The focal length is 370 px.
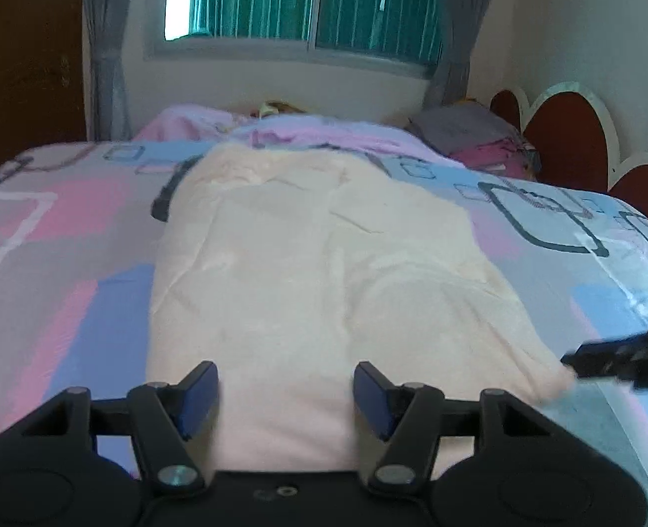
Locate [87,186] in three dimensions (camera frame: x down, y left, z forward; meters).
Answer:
(-0.121, 0.349, 0.464)

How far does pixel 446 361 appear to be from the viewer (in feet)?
0.581

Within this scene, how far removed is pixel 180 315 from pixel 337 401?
0.094m

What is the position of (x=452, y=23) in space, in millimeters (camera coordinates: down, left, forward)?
(-1362, -751, 1689)

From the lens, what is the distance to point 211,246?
224 mm

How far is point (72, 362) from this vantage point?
0.227 m

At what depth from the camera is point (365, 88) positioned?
1.923 m

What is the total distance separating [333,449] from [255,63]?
1.988 meters

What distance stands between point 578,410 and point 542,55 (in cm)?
213.3

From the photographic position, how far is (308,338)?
175 mm

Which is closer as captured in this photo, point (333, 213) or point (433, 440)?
point (433, 440)

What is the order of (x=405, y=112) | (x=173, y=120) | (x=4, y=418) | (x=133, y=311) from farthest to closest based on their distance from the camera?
(x=405, y=112), (x=173, y=120), (x=133, y=311), (x=4, y=418)

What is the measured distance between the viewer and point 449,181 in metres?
0.705

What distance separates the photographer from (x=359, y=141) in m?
0.887

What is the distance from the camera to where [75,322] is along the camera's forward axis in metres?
0.260

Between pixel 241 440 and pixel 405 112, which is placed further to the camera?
pixel 405 112

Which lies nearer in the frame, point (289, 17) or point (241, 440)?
point (241, 440)

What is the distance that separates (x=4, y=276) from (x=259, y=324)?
313mm

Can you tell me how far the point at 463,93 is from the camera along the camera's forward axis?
77.21 inches

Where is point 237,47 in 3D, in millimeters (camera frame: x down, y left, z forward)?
(-1143, 431, 1680)

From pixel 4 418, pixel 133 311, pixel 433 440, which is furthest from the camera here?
pixel 133 311

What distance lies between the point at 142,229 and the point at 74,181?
211 millimetres

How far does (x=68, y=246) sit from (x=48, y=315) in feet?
0.378
